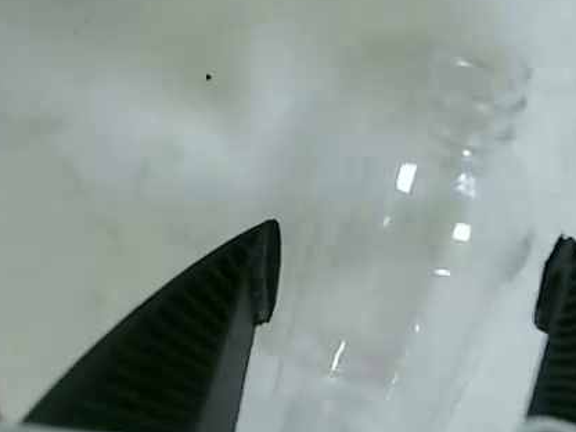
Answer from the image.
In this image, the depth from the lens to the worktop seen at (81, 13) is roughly 15.3 centimetres.
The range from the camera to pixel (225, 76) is 15.6 centimetres.
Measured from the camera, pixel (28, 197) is 18.1 centimetres away.
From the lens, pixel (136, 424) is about 8.6 centimetres away.
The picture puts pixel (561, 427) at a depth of 7.8 centimetres.
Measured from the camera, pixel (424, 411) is 19.1 centimetres away.
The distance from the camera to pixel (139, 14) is 15.1 centimetres.
